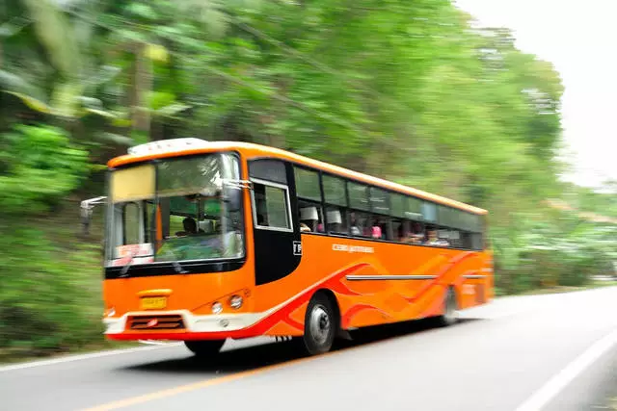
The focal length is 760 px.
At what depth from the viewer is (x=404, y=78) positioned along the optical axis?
20.6 meters

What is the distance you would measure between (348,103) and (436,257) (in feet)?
15.7

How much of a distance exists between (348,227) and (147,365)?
383 centimetres

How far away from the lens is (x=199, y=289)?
8945mm

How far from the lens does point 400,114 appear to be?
21.6m

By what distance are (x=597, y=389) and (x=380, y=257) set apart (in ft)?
17.8

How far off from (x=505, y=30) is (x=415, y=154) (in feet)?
63.9

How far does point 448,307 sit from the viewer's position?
1650 centimetres

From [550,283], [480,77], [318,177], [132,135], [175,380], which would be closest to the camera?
[175,380]

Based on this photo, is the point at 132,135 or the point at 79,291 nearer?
the point at 79,291

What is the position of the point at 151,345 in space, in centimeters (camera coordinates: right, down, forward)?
(-265, 237, 1289)

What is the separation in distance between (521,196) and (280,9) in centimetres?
2037

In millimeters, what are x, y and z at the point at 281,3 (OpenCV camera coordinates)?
(-659, -4853, 18250)

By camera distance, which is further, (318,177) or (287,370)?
(318,177)

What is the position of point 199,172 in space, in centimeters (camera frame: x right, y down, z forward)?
(-133, -40, 922)

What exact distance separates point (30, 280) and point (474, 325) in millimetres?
9088

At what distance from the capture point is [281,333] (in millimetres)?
9602

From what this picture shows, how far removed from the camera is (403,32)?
63.9 ft

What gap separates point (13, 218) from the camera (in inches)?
450

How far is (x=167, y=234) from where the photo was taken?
30.4 feet

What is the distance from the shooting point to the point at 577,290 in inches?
1474

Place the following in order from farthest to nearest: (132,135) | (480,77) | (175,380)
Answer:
(480,77), (132,135), (175,380)

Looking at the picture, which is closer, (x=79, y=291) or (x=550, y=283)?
(x=79, y=291)
